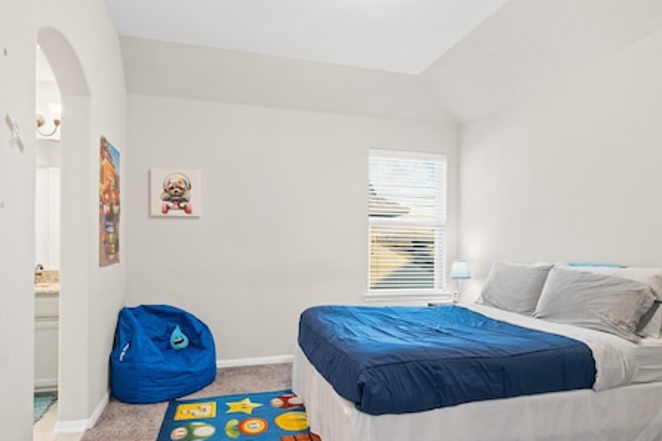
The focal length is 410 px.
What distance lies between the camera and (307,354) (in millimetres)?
2715

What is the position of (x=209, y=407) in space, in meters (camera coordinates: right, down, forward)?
(-0.86, 1.34, 2.80)

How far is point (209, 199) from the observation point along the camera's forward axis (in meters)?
3.94

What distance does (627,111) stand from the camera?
289 cm

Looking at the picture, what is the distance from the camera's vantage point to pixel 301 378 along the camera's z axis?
116 inches

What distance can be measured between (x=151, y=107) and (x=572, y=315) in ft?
12.5

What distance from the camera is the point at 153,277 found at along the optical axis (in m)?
3.73

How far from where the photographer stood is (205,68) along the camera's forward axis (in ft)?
12.2

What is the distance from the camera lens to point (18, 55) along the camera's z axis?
166 cm

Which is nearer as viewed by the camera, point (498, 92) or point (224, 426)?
point (224, 426)

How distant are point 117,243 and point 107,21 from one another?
1.65 m

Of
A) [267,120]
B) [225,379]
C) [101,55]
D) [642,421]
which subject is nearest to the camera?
[642,421]

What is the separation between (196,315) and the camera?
3.80 meters

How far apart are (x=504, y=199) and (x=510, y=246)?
48 centimetres

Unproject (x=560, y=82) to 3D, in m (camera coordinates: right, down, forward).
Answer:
(1.86, -1.11, 3.44)

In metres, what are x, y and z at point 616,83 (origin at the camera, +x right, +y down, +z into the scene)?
(2.00, -0.95, 2.98)

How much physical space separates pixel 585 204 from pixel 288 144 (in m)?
2.68

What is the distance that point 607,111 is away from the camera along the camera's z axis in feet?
9.96

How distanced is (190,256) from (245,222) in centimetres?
61

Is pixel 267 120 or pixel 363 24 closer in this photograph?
pixel 363 24

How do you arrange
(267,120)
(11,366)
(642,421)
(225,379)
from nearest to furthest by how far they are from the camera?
(11,366) → (642,421) → (225,379) → (267,120)

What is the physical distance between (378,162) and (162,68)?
231cm
